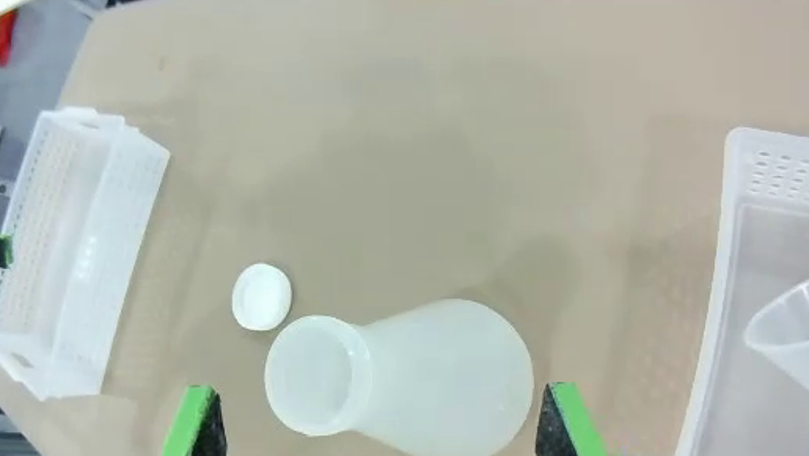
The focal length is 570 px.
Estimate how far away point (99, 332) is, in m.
0.532
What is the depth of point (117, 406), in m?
0.525
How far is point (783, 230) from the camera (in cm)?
27.5
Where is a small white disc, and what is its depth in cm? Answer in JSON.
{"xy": [259, 296], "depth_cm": 44.7}
